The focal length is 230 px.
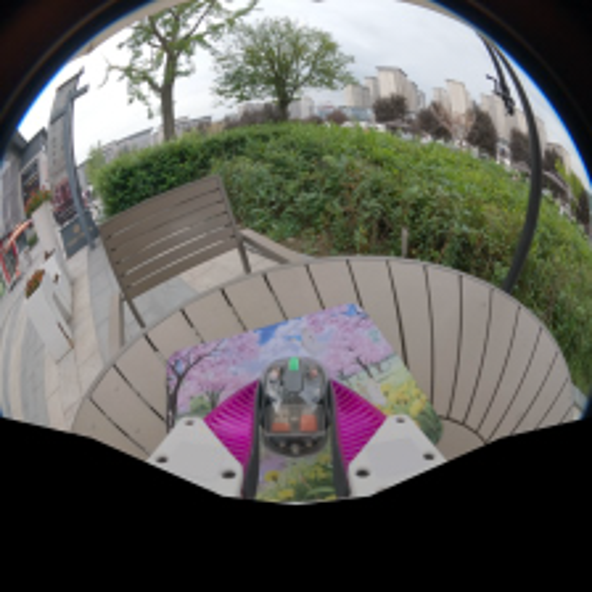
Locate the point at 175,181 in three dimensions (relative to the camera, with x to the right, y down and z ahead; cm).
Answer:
(-170.4, -161.3, 265.2)

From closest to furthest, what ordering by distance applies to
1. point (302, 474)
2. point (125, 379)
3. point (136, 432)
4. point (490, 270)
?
point (302, 474) → point (136, 432) → point (125, 379) → point (490, 270)

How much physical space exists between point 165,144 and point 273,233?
2.23 m

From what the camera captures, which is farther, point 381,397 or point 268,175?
point 268,175

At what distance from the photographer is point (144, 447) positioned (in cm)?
16.9

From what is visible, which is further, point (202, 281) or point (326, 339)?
point (202, 281)

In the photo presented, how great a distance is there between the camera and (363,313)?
12.13 inches

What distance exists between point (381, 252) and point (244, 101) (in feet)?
18.36

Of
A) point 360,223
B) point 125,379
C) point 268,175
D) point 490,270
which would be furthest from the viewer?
point 268,175

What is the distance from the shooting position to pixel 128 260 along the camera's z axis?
630mm

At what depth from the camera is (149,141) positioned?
3308 millimetres

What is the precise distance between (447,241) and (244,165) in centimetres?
200.2

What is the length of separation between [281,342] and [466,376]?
242 mm

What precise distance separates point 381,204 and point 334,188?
448 millimetres

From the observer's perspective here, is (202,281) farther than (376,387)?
Yes

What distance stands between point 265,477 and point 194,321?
24.1 cm

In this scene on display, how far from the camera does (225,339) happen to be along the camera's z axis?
291mm

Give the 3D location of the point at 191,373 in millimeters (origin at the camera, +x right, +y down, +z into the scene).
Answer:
(-128, 96, 250)

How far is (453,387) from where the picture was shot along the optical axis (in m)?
0.21

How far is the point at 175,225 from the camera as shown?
71.2 centimetres

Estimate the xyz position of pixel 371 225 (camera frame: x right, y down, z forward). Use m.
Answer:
(0.561, -0.518, 1.618)

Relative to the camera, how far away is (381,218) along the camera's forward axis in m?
1.59

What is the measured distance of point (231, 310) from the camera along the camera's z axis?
0.34 metres
